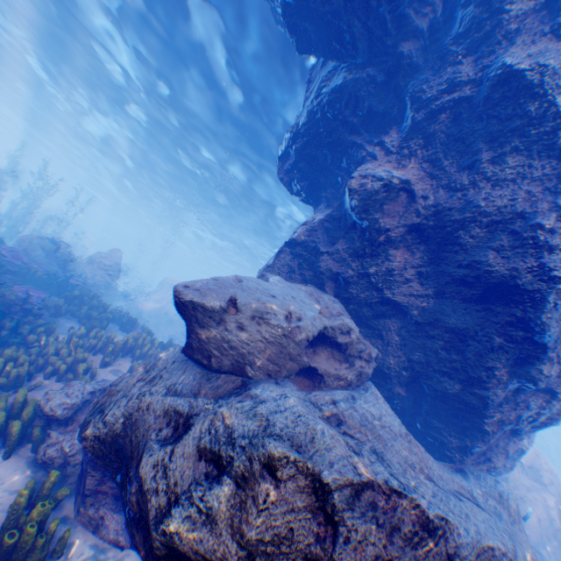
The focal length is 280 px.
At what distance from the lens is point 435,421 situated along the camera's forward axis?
619 centimetres

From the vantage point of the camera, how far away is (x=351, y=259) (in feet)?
20.6

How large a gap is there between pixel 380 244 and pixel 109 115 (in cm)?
2337

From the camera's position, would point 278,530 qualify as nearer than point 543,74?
Yes

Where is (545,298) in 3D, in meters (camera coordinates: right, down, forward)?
(4.15, 0.28, 4.39)

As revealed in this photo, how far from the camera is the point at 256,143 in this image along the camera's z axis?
14.8m

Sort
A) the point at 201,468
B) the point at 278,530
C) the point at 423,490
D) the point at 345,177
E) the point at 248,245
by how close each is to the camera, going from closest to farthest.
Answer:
the point at 278,530
the point at 201,468
the point at 423,490
the point at 345,177
the point at 248,245

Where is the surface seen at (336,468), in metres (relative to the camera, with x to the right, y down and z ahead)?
(0.54, 1.82, 2.71)

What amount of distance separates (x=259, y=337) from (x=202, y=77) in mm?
13094

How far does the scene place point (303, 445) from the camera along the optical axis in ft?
9.32

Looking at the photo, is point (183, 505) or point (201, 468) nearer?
point (183, 505)

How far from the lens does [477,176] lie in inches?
202

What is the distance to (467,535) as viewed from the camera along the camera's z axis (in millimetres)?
2943

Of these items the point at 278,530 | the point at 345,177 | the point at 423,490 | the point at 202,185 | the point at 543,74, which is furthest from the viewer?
the point at 202,185

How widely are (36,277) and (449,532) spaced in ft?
42.5

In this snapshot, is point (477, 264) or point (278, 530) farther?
point (477, 264)

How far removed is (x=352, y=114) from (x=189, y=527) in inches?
294

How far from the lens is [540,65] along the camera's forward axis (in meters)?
4.43

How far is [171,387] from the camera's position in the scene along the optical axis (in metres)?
3.89

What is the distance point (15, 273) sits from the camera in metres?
9.73

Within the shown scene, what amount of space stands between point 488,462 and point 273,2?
12.4m

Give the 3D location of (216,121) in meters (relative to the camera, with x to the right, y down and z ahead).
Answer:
(-3.35, -8.40, 14.80)

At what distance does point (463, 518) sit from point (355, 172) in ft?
18.6
